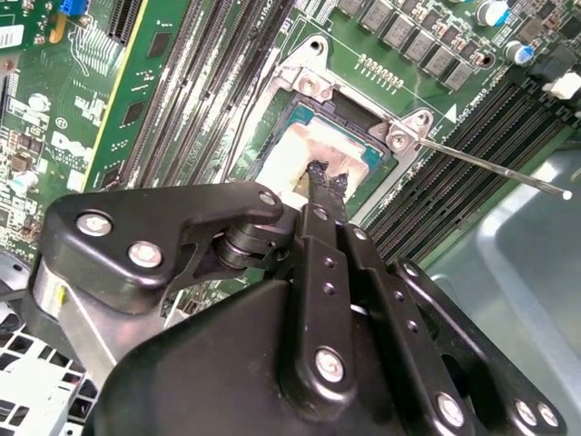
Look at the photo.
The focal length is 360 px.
Which object, the spot at pixel x=558, y=240 or the spot at pixel x=192, y=391, has more distance to the camera? the spot at pixel x=558, y=240
Is the spot at pixel x=370, y=410 out past 10 cm from the camera? Answer yes or no. no
The spot at pixel x=155, y=24 is how far from the camera (centimeters)? 12.0 cm
